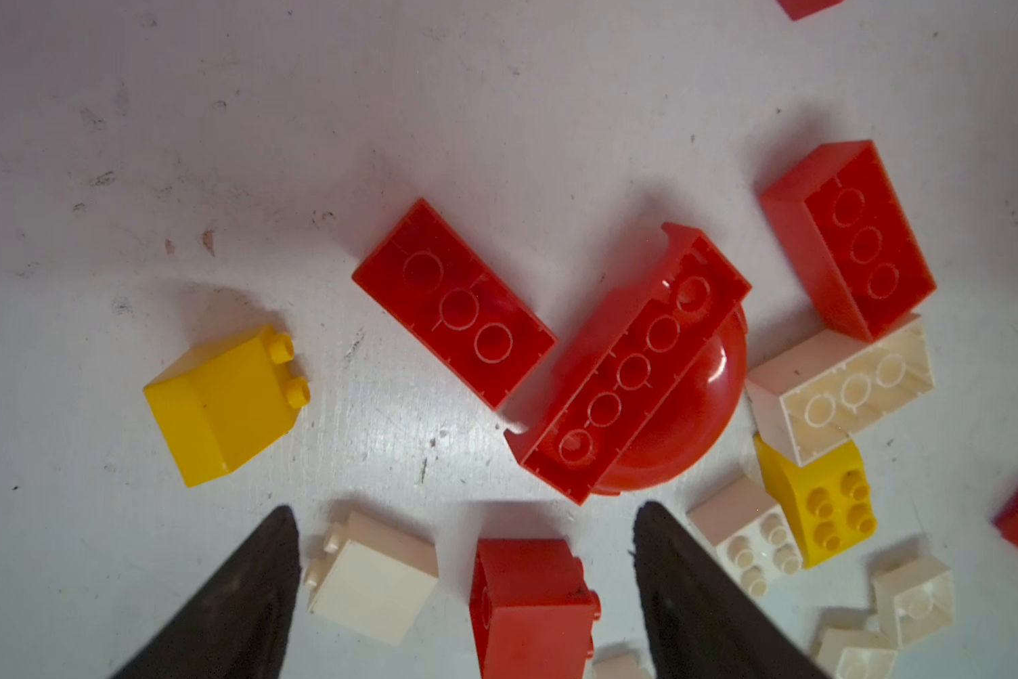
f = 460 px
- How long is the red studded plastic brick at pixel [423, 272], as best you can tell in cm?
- 6.3 cm
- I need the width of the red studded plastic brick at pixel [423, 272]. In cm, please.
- 3.0 cm
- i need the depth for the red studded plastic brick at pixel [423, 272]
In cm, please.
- 14.2 cm
